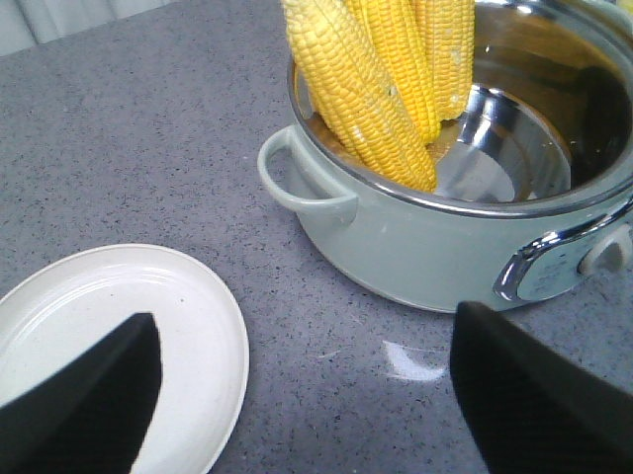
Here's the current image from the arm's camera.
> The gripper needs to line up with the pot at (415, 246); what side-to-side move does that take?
Roughly 6.8 cm to the right for the pot at (415, 246).
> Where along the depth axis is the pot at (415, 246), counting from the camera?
Around 28.8 cm.
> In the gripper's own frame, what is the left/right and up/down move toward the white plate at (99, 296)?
The sideways and vertical offset from the gripper's axis to the white plate at (99, 296) is 15.2 cm to the left and 12.2 cm down.
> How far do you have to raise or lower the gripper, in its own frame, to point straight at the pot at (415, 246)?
The up/down offset of the pot at (415, 246) from the tool axis, in the end effector's frame, is 5.0 cm down.
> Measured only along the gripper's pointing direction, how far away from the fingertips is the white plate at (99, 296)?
22.6 cm forward.
